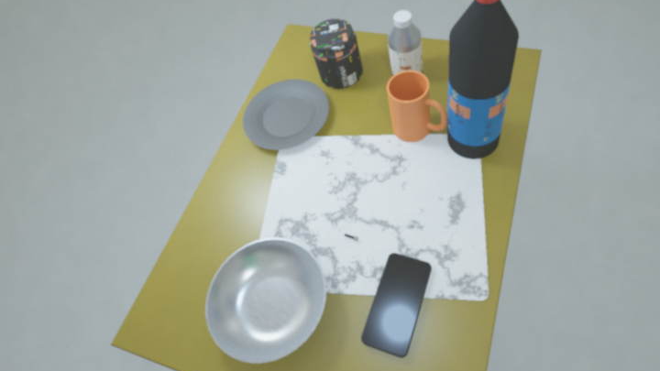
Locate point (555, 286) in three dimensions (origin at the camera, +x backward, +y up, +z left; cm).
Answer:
(-142.0, -32.3, -72.5)

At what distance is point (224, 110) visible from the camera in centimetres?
210.5

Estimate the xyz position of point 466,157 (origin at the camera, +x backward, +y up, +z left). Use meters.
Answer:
(-0.749, 0.048, -0.230)

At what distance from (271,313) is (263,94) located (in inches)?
17.15

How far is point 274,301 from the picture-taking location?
697mm

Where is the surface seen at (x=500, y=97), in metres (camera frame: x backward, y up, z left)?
(-0.622, 0.125, -0.242)

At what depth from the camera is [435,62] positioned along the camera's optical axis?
34.34 inches

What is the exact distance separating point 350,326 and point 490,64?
41.1 centimetres

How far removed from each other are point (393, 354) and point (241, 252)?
276 millimetres

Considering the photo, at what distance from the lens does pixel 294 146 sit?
822 millimetres

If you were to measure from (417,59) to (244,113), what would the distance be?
350 millimetres

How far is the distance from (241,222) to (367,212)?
219 millimetres

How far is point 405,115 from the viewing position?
72.7 centimetres

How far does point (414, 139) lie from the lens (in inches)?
30.81

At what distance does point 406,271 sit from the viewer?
2.201ft

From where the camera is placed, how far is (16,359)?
1.70 metres

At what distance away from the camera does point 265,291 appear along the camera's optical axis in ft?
2.32
